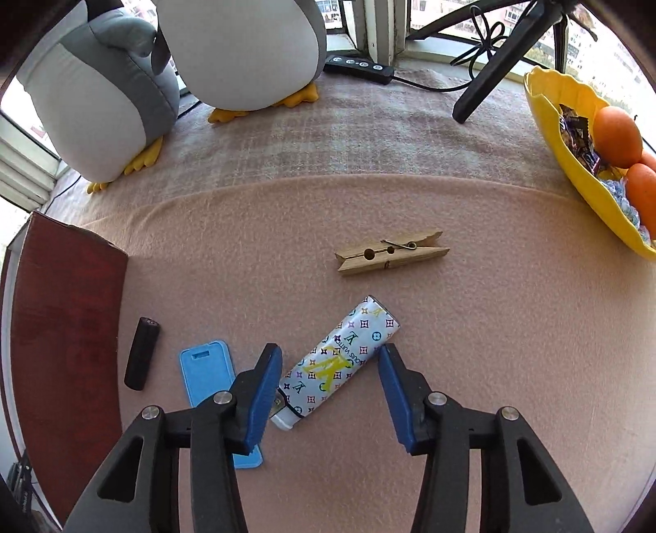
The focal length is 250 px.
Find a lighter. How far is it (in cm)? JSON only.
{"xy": [315, 378], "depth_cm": 11.7}
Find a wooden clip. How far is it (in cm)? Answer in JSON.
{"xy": [406, 249], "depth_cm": 12.5}
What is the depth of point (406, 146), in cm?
15.3
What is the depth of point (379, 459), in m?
0.112
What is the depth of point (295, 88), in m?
0.160
